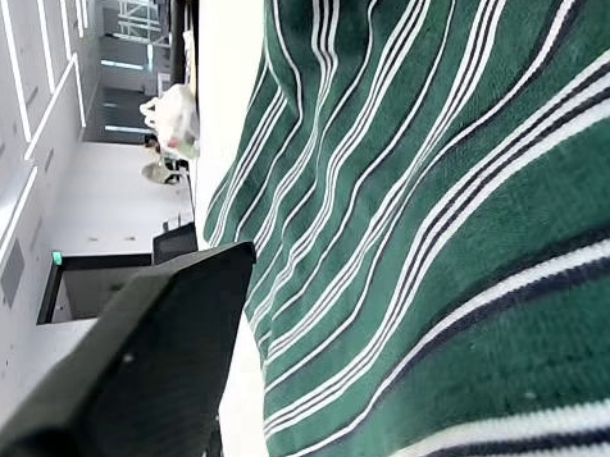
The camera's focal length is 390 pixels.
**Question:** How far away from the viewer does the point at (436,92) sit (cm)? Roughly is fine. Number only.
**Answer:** 11

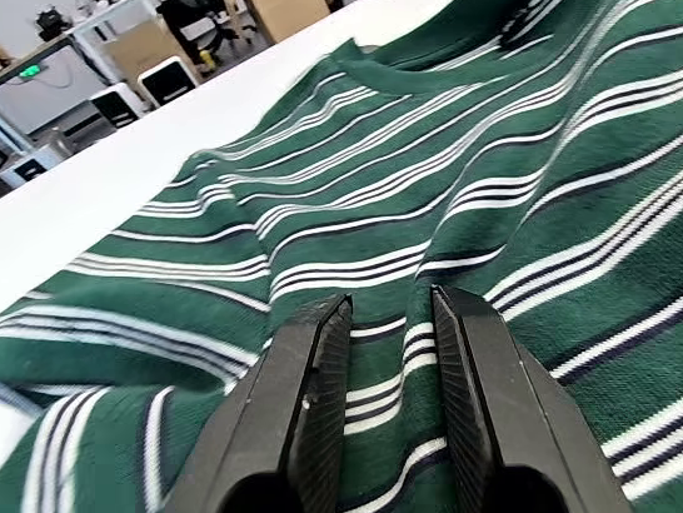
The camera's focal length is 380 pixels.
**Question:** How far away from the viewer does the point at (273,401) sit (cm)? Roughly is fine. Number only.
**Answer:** 6

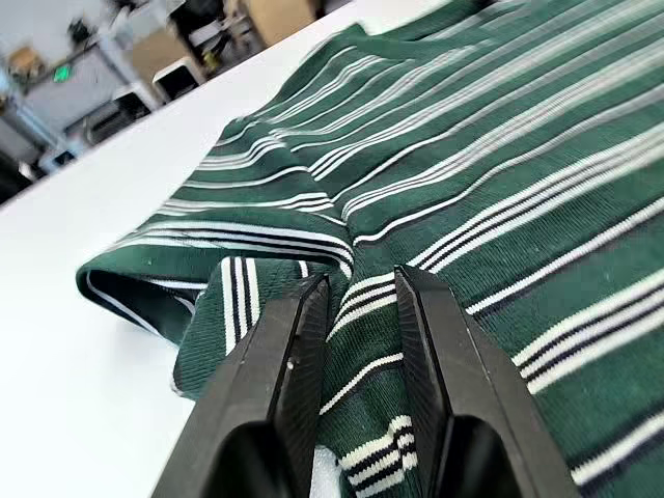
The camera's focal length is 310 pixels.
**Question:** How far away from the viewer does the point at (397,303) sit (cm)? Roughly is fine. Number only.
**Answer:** 9

